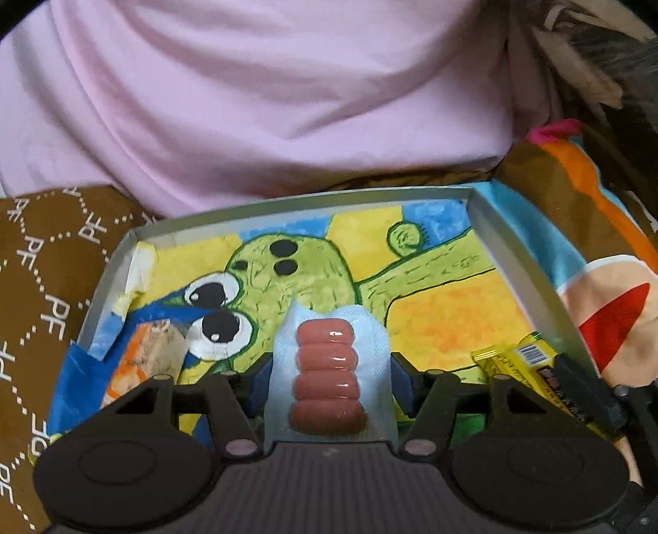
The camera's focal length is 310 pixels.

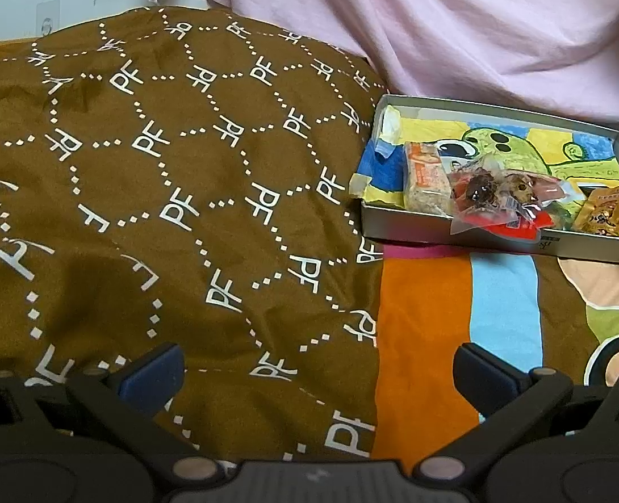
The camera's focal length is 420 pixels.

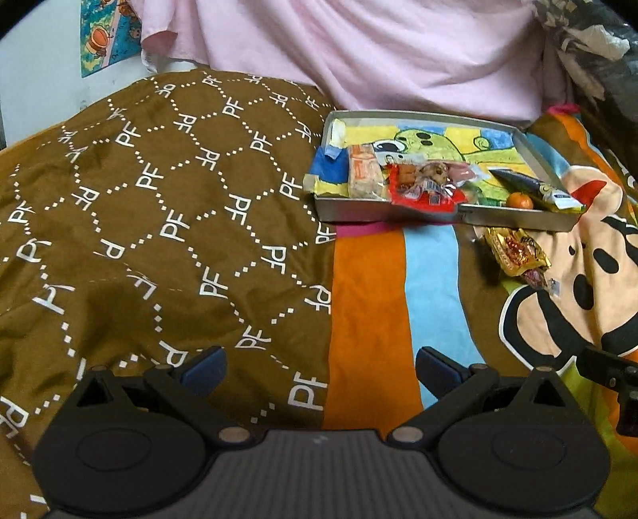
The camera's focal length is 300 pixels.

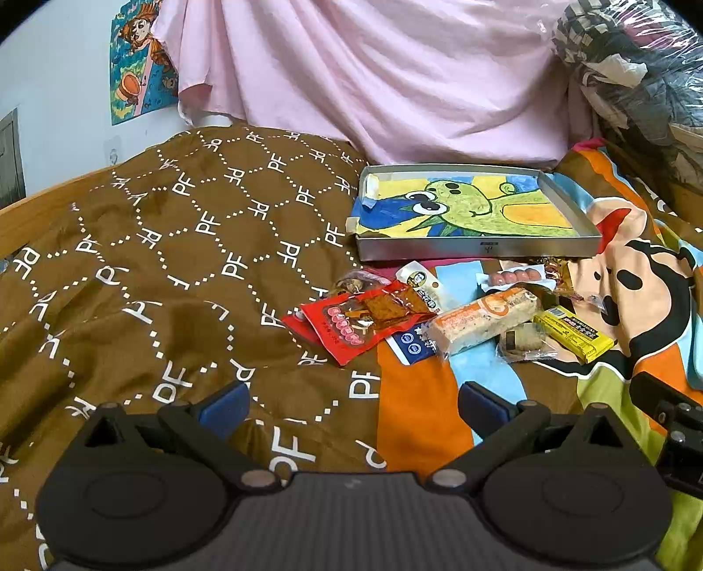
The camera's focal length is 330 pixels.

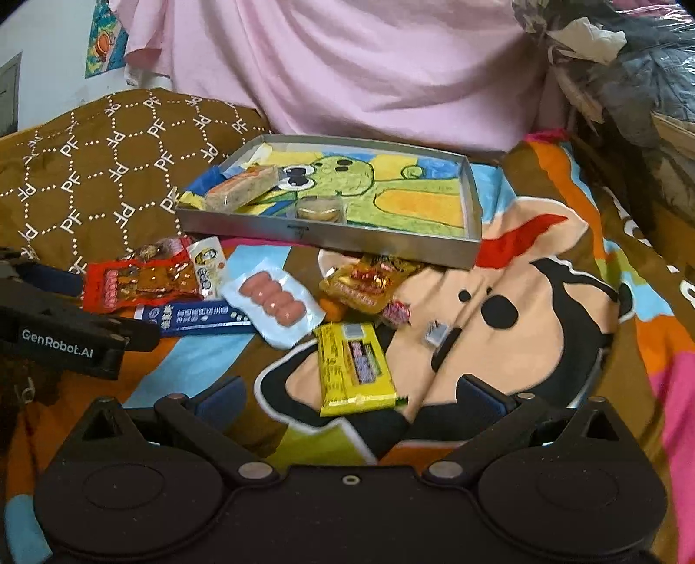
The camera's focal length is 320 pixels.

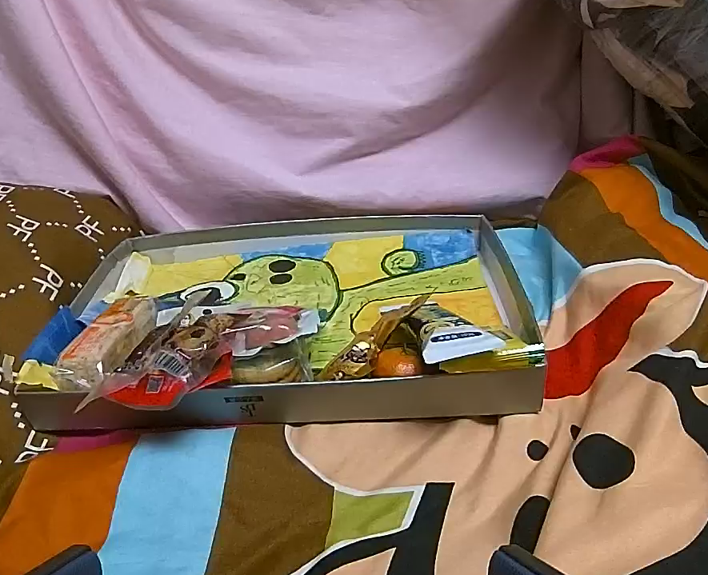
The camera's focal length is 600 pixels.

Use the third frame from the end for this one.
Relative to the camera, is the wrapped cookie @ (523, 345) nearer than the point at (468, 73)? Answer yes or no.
Yes

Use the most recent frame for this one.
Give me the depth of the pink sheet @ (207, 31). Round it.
~61 centimeters

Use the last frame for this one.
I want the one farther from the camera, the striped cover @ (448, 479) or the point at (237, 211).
The point at (237, 211)

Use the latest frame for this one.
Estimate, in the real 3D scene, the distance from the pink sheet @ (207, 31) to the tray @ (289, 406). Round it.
~46 centimeters

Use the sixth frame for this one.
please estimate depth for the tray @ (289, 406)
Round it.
~35 centimeters

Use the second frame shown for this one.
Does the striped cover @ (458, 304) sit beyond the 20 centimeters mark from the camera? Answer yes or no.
Yes

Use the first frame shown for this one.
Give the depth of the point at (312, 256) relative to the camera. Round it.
~26 centimeters

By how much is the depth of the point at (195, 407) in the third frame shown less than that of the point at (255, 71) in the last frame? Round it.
55 centimeters

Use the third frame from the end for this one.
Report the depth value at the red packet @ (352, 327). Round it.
~32 centimeters

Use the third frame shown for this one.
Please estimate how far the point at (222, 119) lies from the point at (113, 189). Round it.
~17 centimeters

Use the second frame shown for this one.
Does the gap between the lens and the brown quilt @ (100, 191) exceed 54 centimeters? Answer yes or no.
No

